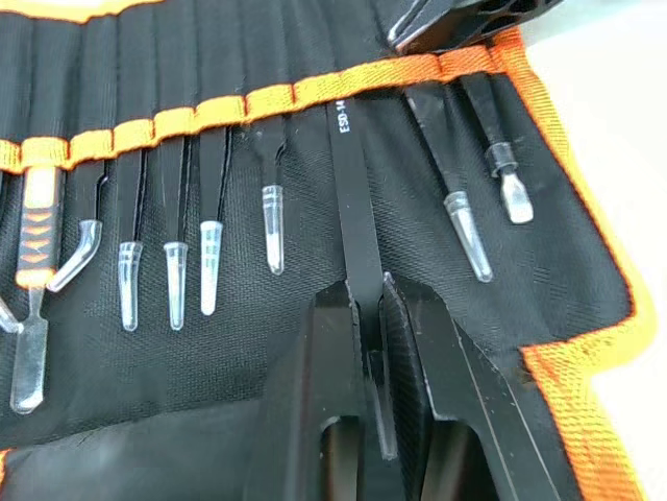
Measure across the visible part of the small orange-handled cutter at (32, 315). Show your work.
Real size ≈ 8.0 cm
Edge pixels: (24, 414), (45, 165)
Size in pixels = √((45 - 24)² + (414 - 165)²) = 250 px
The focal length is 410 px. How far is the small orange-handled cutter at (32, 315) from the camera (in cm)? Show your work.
Depth = focal length × real size / size in pixels = 410 × 8.0 / 250 = 13.1 cm
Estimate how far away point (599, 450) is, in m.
0.09
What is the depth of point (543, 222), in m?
0.12
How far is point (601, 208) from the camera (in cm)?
11.6
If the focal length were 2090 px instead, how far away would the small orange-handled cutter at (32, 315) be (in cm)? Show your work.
Depth = focal length × real size / size in pixels = 2090 × 8.0 / 250 = 66.9 cm
